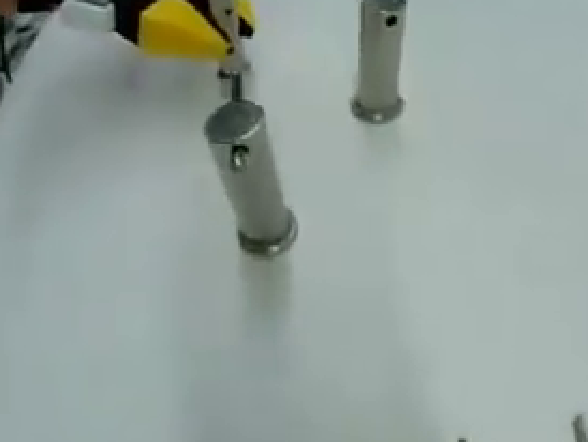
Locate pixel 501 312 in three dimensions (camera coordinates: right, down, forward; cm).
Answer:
(7.9, 3.4, 15.9)

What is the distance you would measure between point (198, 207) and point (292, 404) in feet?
0.330

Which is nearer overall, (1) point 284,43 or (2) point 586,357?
(2) point 586,357

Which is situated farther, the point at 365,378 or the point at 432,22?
the point at 432,22

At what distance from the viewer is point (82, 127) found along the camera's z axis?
0.867 feet

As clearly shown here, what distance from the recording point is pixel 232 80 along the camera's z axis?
23.8 centimetres

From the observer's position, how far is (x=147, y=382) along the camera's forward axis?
0.543 feet

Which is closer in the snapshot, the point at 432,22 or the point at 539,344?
the point at 539,344

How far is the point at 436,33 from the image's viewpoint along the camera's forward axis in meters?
0.271

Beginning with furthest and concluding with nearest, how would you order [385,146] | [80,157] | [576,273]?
[80,157]
[385,146]
[576,273]

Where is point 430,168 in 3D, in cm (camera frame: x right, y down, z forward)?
(6.1, -2.5, 20.4)

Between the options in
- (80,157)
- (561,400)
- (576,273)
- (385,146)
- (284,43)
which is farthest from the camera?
(284,43)

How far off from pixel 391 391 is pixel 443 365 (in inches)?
0.84

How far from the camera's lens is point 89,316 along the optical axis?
0.187 meters

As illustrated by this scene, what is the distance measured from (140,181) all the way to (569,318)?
210mm

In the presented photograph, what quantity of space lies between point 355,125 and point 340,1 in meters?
0.138

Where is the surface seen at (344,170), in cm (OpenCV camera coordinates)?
(2.2, -2.3, 20.9)

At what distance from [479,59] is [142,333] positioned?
23.4 centimetres

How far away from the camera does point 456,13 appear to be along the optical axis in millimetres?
285

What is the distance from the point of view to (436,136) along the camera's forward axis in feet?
0.706

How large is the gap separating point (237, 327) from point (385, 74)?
0.422 ft

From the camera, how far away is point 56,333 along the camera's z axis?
18.6 centimetres

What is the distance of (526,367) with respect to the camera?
0.474ft
